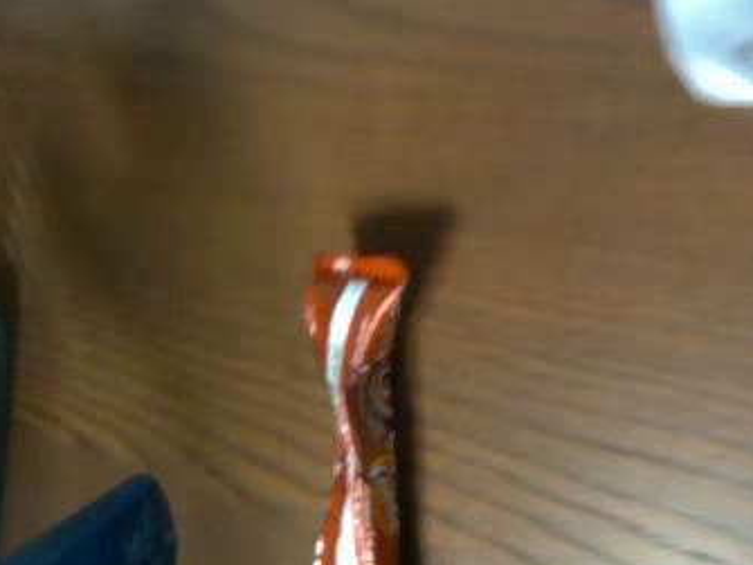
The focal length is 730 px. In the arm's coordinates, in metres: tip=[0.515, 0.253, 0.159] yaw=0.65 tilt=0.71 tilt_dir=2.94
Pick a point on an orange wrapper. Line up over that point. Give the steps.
Orange wrapper: pixel (354, 293)
Spot straight below the gripper: (735, 404)
Offset right in the image ≈ -0.126 m
Offset up in the image ≈ 0.036 m
Image right, in the arm's axes = (cos(yaw), sin(yaw)) = (cos(0.65), sin(0.65)) = (0.796, 0.605)
Image up, in the arm's axes = (-sin(yaw), cos(yaw)) = (-0.605, 0.796)
Move = offset right * image right + offset up * image up = -0.126 * (0.796, 0.605) + 0.036 * (-0.605, 0.796) = (-0.122, -0.048) m
Target = tip + move = (0.515, 0.253) + (-0.122, -0.048) = (0.393, 0.205) m
Distance to move = sqrt((-0.122)^2 + (-0.048)^2) = 0.131 m
Already lined up (within 0.02 m)? 0.131 >= 0.02, so no
